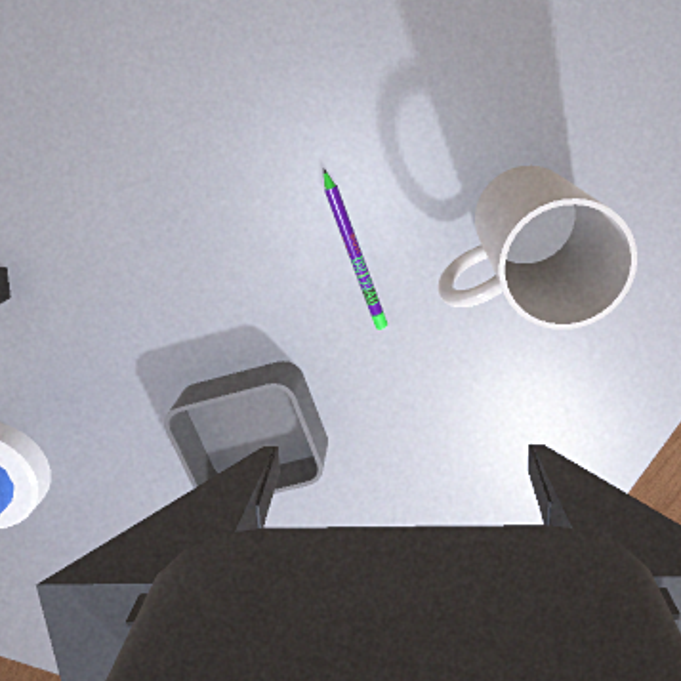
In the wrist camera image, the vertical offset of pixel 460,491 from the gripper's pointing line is 24.0 cm down.
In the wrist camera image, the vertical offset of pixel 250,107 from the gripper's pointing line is 6.8 cm up.
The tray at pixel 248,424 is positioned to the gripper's left.
